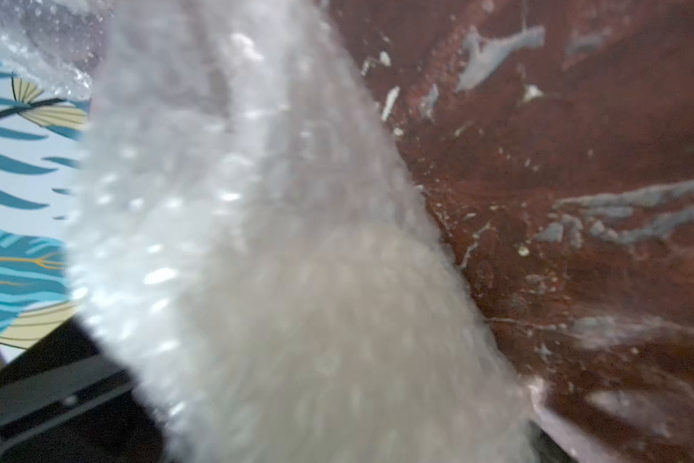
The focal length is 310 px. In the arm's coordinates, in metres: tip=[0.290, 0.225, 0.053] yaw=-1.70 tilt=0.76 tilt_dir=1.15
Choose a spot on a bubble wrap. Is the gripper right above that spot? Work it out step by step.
Bubble wrap: at (40, 29)
Spot straight below the gripper: (452, 371)
Error right in the image ≈ -0.340 m
Error up in the image ≈ 0.176 m
Image right, in the arm's axes = (cos(yaw), sin(yaw)) = (cos(-1.70), sin(-1.70)) = (-0.129, -0.992)
Image up, in the arm's axes = (-sin(yaw), cos(yaw)) = (0.992, -0.129)
Move = error right × image right + error up × image up = -0.340 × (-0.129, -0.992) + 0.176 × (0.992, -0.129) = (0.218, 0.315) m
Goal = tip + move = (0.290, 0.225) + (0.218, 0.315) = (0.508, 0.540) m
Length of the move = √(0.218² + 0.315²) = 0.383 m
Lined up (within 0.02 m)? 0.383 ≥ 0.02, so no
